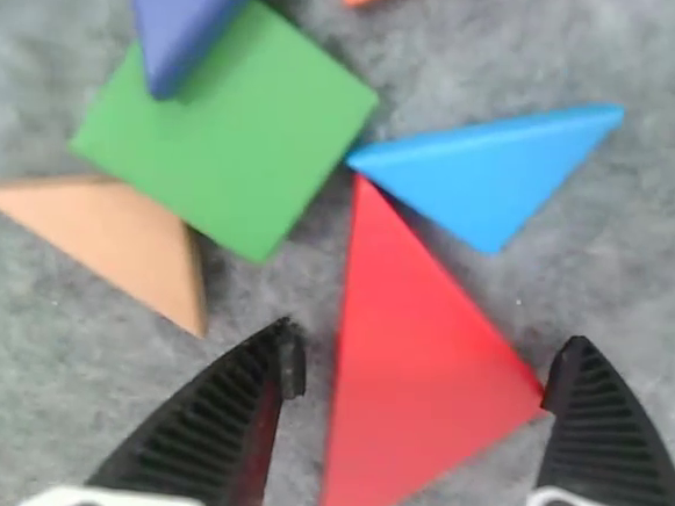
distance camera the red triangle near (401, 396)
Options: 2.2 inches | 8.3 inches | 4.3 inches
4.3 inches
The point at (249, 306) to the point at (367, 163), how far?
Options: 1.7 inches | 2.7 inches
1.7 inches
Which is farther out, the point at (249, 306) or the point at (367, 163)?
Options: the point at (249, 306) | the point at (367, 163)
the point at (249, 306)
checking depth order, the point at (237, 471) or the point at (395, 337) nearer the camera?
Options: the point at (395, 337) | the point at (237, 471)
the point at (237, 471)
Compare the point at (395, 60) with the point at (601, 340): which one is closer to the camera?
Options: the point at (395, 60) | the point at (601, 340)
the point at (395, 60)
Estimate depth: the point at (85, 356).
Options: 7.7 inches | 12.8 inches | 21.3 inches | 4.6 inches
4.6 inches
